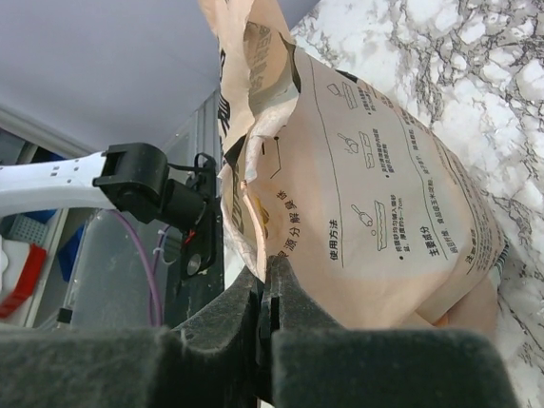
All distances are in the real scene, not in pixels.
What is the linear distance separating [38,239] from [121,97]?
5.835ft

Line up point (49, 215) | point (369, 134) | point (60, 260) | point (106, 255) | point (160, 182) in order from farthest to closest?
1. point (49, 215)
2. point (60, 260)
3. point (106, 255)
4. point (160, 182)
5. point (369, 134)

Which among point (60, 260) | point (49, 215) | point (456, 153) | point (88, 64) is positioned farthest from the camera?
point (49, 215)

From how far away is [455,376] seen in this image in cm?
3.1

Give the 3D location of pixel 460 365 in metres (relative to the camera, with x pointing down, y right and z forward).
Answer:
(0.014, 0.016, 0.031)

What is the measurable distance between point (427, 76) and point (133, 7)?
48.8 centimetres

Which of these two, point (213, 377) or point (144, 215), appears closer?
point (213, 377)

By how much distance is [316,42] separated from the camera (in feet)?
1.75

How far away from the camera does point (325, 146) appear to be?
179 millimetres

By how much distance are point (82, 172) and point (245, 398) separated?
1.592 feet

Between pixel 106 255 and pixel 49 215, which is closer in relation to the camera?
pixel 106 255

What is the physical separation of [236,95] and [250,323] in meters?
0.11

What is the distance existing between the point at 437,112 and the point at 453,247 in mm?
189

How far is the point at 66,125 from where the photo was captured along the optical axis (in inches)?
30.13

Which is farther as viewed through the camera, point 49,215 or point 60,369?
point 49,215

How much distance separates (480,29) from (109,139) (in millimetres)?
708

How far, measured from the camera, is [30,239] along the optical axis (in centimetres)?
209.3

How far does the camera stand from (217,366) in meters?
0.04

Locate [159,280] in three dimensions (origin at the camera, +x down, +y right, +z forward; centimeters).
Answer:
(11.7, -17.2, 57.5)

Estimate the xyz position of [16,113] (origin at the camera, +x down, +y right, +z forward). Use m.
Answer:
(-0.171, -0.483, 0.723)

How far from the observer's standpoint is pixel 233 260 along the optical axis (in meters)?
0.46

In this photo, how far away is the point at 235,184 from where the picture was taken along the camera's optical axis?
156 millimetres

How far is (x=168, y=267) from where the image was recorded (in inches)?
22.48
